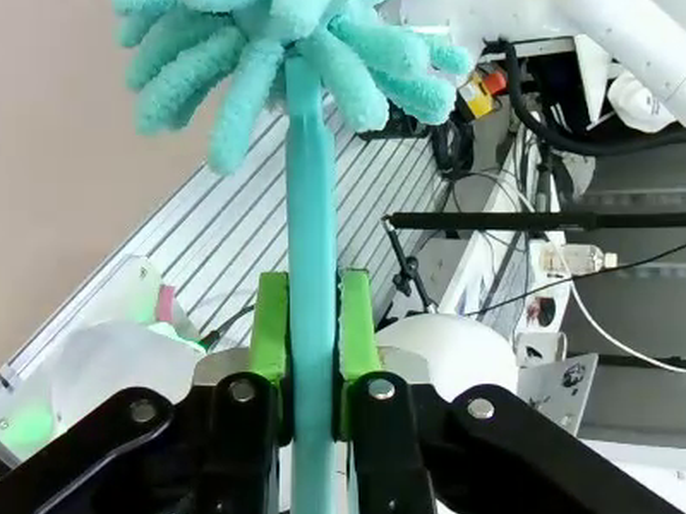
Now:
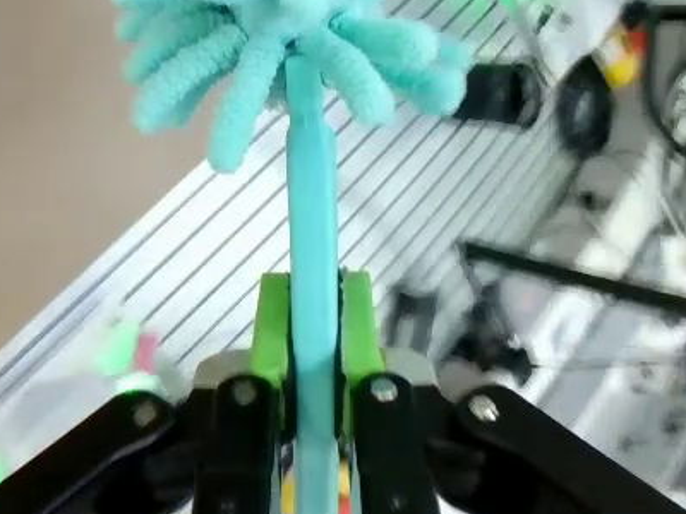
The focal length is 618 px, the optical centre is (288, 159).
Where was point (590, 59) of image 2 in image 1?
[459, 95]
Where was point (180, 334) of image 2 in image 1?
[191, 287]
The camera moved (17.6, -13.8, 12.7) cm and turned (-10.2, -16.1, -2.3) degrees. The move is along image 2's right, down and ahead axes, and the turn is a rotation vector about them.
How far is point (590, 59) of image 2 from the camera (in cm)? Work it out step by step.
Match in image 1: (459, 95)
Lens distortion: too large to triangulate
Depth ≈ 91.0 cm
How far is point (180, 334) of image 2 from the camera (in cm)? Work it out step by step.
Match in image 1: (191, 287)
Lens distortion: small
With the camera's turn undone = (191, 287) rotated by (10.2, 16.1, 2.3) degrees = (364, 174)
Parallax in x = 364 - 180 = 184 px
Pixels from centre = 364 - 288 = 76 px
Depth = (focal length · move right - pixels from centre · move ahead) / parallax = (618 · 17.6 - 76 · 12.7) / 184 = (10876.8 - 965.2) / 184 = 9911.6 / 184 = 53.9 cm
